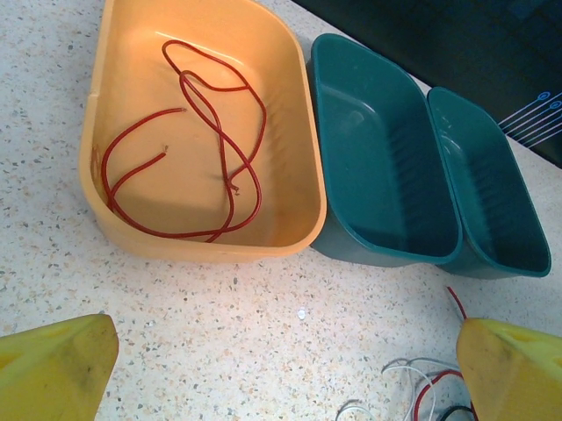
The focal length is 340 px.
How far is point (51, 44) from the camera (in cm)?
27.0
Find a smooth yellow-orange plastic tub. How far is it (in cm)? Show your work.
Position in the image: (176, 196)
Opposite edges: (83, 131), (314, 131)
Span in the image = 314 - 83 = 231 px
True span ≈ 16.7 cm
Depth = focal length · true span / span in the image = 340 · 16.7 / 231 = 24.6 cm
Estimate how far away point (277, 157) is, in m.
0.318
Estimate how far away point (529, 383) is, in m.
0.067
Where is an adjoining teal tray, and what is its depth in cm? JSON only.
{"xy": [506, 246], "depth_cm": 44.3}
